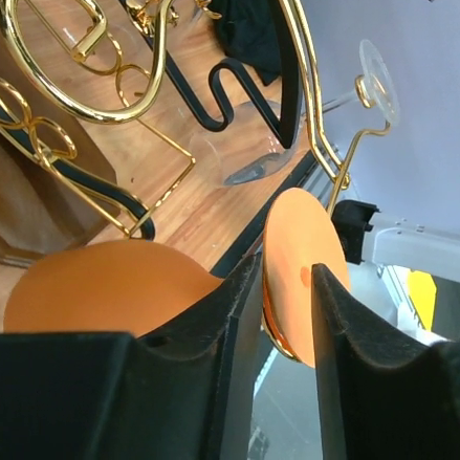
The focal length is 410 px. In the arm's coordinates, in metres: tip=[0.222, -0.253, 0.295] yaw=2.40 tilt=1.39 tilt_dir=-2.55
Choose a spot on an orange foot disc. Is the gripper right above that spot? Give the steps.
Orange foot disc: pixel (296, 252)
Where the gripper would land: (281, 263)
Error right in the picture ≈ 0.011 m
Error up in the picture ≈ 0.007 m
Picture right, in the arm's axes = (cos(yaw), sin(yaw)) = (cos(2.40), sin(2.40)) = (-0.737, 0.675)
Picture up, in the arm's axes = (-sin(yaw), cos(yaw)) = (-0.675, -0.737)
Move = error right × picture right + error up × picture up = 0.011 × (-0.737, 0.675) + 0.007 × (-0.675, -0.737) = (-0.013, 0.002) m
Goal = tip + move = (0.222, -0.253) + (-0.013, 0.002) = (0.209, -0.251) m
Length of the move = √((-0.013)² + 0.002²) = 0.013 m
Lined up (within 0.02 m)? 0.013 < 0.02, so yes
